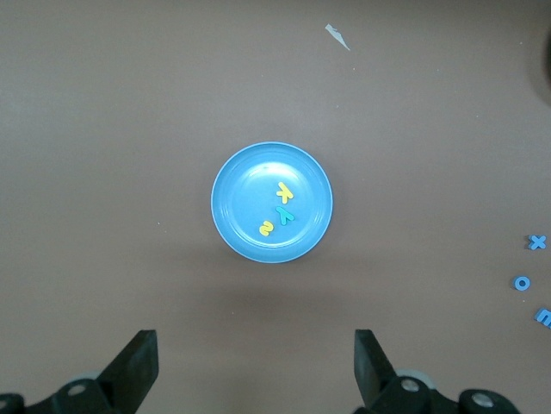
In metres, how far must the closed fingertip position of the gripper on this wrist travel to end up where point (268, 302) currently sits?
0.43

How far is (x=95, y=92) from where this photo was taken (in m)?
0.56

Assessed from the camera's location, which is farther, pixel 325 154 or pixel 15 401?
pixel 325 154

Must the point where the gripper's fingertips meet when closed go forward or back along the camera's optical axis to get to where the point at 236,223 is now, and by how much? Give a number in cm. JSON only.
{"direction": "forward", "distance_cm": 39.8}

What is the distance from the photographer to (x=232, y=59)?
54.6 cm

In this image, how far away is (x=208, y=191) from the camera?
1.863 ft

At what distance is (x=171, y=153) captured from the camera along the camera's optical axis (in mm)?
563

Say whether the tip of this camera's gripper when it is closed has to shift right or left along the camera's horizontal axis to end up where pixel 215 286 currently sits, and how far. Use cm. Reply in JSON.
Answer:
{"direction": "left", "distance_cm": 9.9}

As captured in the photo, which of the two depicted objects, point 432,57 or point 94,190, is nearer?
point 432,57

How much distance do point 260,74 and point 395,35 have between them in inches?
8.95

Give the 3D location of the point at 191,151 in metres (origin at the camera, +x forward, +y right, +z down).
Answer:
(0.562, -0.146, -0.100)

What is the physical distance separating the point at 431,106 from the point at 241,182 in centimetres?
33.7

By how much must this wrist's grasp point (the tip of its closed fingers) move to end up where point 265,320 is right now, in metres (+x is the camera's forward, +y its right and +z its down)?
(0.423, -0.012, 0.130)

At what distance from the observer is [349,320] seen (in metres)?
0.58

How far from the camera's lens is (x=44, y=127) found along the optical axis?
564 mm

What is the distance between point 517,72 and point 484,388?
542mm

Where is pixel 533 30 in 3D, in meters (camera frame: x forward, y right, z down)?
(0.530, 0.407, -0.287)

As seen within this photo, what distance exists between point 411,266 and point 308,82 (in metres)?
0.35

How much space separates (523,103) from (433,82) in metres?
0.15

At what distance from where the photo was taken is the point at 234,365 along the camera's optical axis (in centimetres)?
59.7

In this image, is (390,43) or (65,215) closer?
(390,43)

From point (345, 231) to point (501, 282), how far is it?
28.4 centimetres

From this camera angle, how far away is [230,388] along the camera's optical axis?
602 millimetres

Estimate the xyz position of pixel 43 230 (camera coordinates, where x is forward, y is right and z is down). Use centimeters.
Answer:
(58.2, -41.3, 3.5)

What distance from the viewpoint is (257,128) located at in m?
0.56
